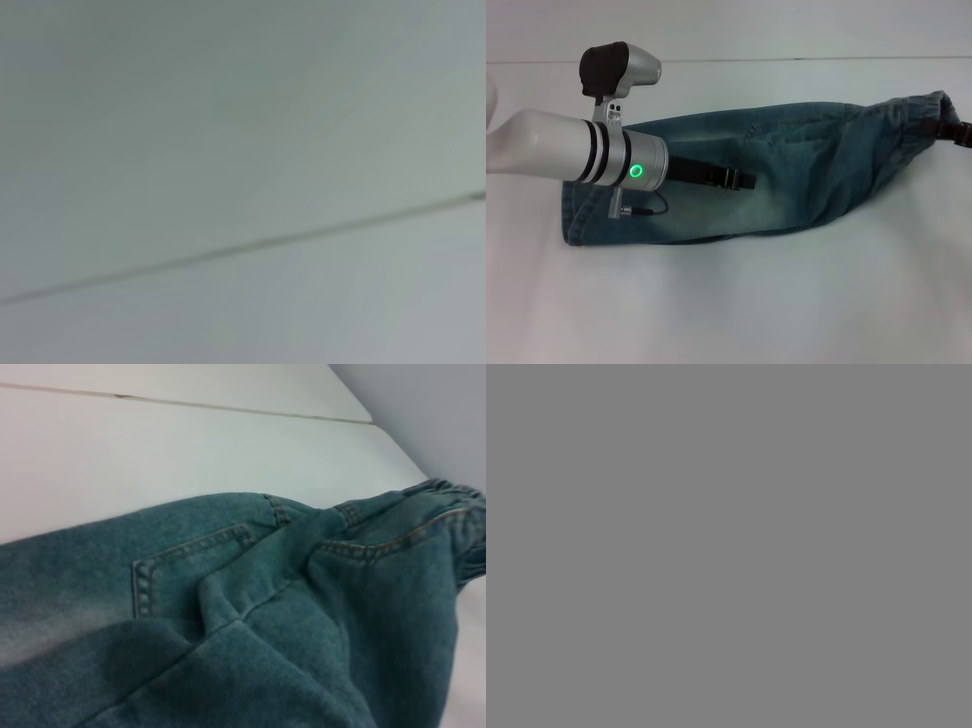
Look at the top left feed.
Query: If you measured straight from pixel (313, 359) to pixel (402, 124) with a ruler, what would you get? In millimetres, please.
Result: 134
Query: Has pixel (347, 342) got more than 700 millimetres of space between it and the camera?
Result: No.
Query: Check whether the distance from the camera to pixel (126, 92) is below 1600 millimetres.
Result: Yes.
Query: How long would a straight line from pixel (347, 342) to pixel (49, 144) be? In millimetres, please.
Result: 387
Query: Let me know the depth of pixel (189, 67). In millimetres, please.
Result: 720
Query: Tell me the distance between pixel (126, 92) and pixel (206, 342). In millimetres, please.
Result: 306
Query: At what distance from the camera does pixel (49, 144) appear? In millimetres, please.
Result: 766
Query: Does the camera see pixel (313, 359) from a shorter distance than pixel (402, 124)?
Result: Yes.
